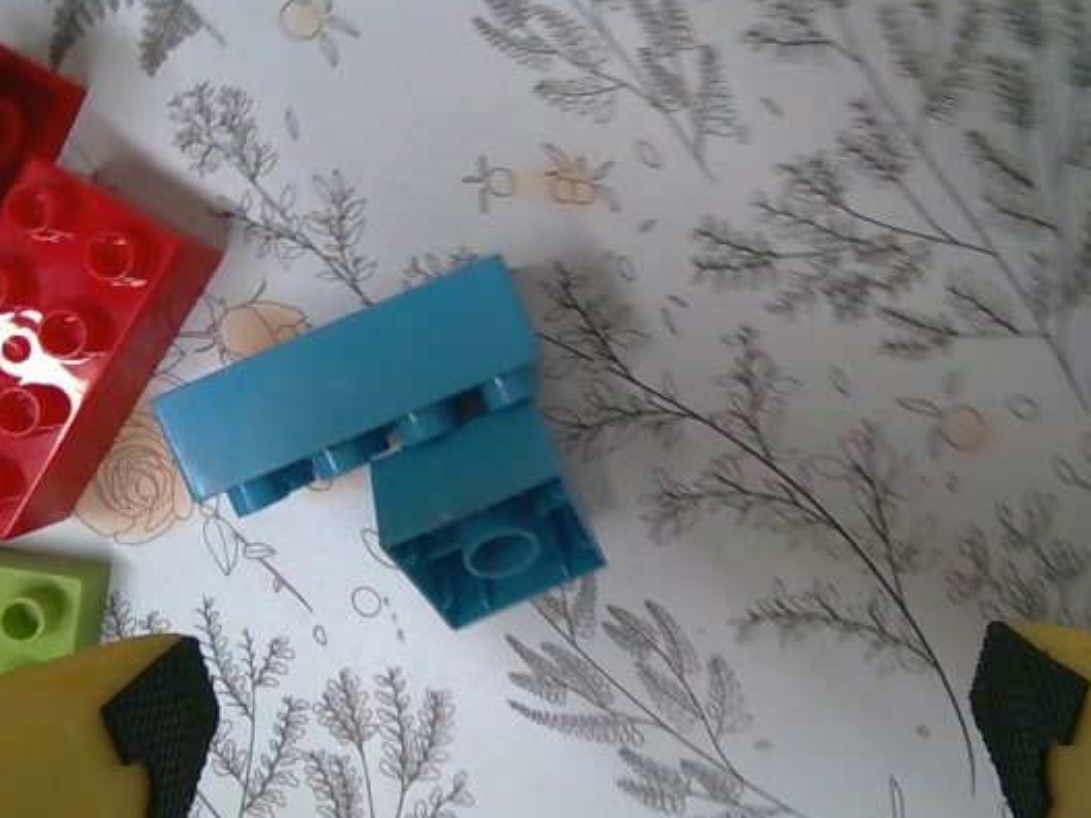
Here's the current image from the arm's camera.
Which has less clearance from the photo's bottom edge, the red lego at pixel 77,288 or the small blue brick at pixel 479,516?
The small blue brick

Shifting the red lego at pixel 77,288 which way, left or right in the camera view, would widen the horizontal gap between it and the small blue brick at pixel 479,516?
Left

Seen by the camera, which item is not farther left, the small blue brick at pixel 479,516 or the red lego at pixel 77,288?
The small blue brick

